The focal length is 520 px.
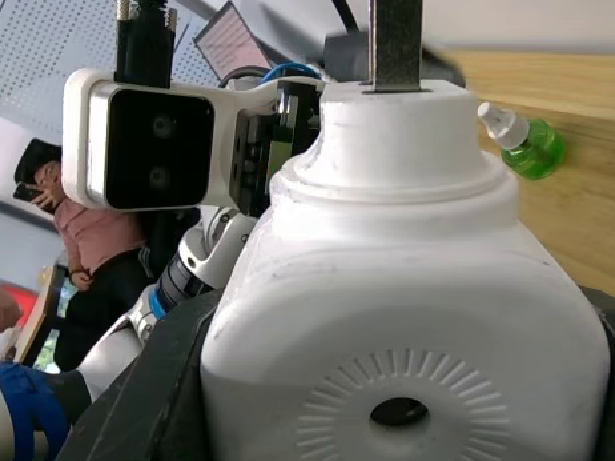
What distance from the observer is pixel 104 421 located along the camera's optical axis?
0.212 ft

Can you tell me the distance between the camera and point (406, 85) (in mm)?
76

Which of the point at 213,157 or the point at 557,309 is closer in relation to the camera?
the point at 557,309

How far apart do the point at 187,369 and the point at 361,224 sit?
31mm

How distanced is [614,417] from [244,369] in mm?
51

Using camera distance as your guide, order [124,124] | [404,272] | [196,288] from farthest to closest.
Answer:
[196,288] → [124,124] → [404,272]

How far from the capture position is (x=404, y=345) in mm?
66

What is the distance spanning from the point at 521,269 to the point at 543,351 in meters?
0.011

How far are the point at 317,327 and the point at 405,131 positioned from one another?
0.027 meters

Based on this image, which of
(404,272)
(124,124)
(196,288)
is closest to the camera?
(404,272)

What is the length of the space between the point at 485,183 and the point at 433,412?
32mm

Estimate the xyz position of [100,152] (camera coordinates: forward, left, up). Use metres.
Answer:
(0.169, 0.065, 0.025)

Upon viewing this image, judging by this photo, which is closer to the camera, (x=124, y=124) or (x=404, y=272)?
(x=404, y=272)

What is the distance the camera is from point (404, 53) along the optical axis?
0.244 ft

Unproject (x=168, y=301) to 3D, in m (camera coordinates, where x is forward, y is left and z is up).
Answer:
(0.336, 0.088, -0.045)

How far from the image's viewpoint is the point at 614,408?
2.69 inches

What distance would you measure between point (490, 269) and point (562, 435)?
0.026 metres

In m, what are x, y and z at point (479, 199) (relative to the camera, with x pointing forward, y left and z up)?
(0.068, -0.023, 0.004)

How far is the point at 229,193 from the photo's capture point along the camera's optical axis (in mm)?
188

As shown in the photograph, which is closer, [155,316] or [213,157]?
[213,157]

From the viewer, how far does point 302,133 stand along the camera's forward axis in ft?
0.595

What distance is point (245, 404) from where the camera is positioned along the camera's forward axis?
0.229 ft

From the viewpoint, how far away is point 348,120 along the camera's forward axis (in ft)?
0.224
